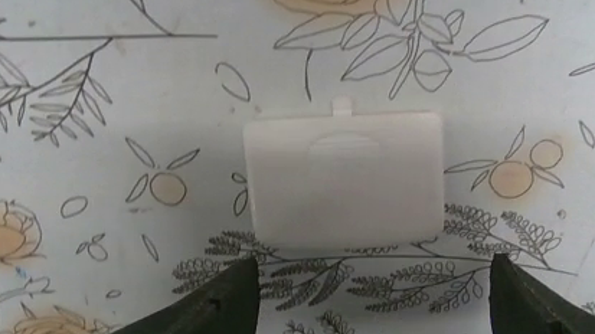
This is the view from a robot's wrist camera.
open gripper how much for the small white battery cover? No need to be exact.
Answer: 2 inches
